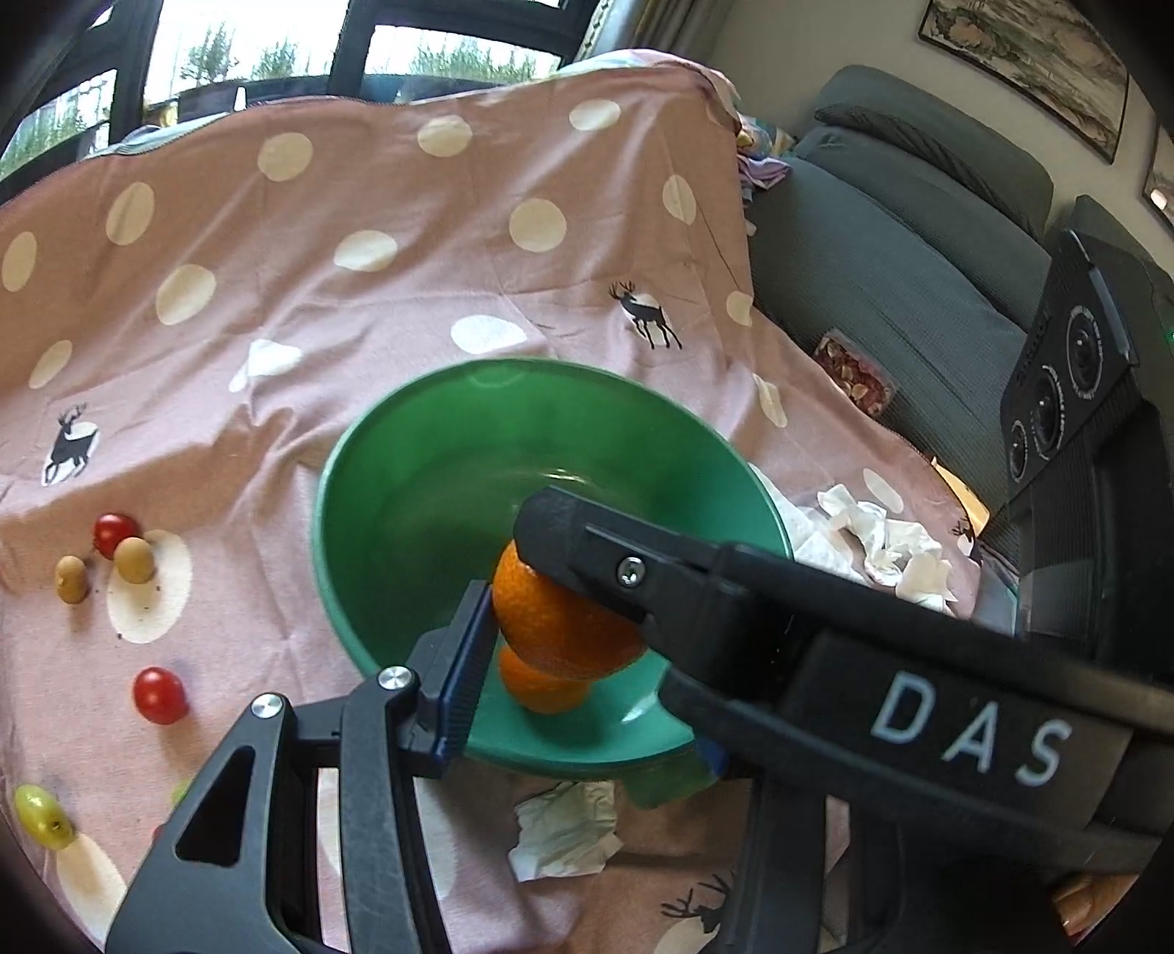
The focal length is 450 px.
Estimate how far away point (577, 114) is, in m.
0.441
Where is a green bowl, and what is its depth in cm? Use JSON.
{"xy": [422, 492], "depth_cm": 22.8}
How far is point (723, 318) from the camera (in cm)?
54.3
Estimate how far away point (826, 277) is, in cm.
55.0
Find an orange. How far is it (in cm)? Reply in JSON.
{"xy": [564, 634], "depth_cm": 9.5}
